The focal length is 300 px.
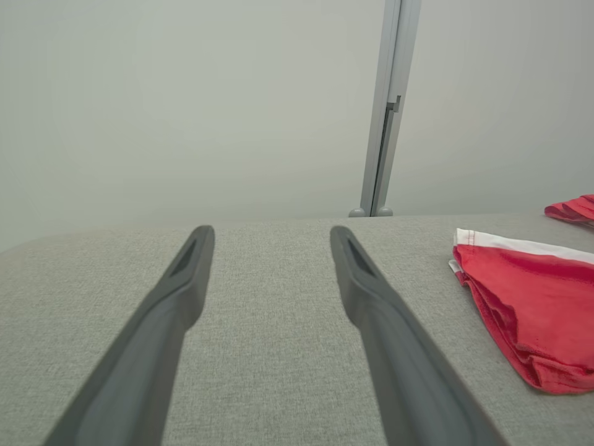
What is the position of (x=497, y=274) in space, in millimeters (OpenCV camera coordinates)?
(182, 46, 282)

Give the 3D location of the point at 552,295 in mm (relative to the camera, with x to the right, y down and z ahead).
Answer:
(213, 61, 258)

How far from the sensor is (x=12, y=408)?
18.6 centimetres

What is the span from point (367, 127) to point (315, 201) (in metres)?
0.207

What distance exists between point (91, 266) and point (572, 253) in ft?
1.622

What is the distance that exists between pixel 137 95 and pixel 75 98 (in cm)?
13.0

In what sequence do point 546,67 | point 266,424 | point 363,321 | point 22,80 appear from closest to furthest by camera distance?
1. point 363,321
2. point 266,424
3. point 22,80
4. point 546,67

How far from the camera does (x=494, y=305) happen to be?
0.826 ft

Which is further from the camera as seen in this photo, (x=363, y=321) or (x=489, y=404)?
(x=489, y=404)

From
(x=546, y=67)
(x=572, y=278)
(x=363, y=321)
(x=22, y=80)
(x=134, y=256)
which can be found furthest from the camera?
(x=546, y=67)

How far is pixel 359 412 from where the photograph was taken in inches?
7.63

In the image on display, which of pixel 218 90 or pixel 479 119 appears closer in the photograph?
pixel 218 90

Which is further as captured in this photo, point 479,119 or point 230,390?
point 479,119

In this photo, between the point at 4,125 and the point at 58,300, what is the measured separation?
1.885 feet

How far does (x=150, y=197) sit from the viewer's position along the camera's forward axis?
69.5 cm

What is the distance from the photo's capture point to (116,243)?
1.259ft

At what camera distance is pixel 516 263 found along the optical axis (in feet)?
0.963

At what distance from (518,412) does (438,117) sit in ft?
2.021

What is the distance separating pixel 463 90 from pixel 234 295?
2.144 feet

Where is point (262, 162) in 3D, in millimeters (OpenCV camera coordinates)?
(-79, -138, 679)

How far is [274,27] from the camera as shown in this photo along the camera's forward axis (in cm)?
55.4

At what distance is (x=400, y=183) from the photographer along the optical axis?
29.15 inches

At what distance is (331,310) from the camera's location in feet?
0.876
